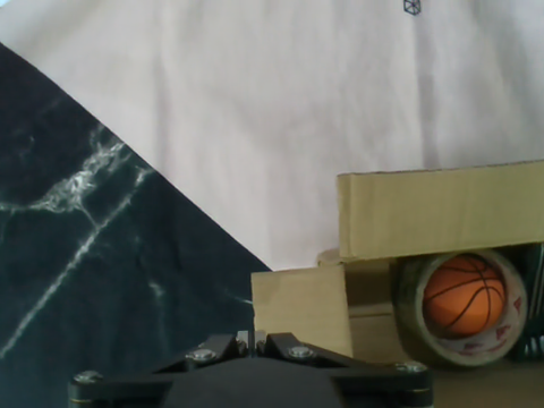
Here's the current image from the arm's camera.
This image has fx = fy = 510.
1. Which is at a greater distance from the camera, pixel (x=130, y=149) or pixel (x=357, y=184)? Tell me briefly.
Looking at pixel (x=130, y=149) and pixel (x=357, y=184), the one further back is pixel (x=130, y=149).
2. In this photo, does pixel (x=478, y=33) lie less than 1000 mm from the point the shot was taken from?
Yes.
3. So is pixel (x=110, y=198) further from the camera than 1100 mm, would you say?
No.
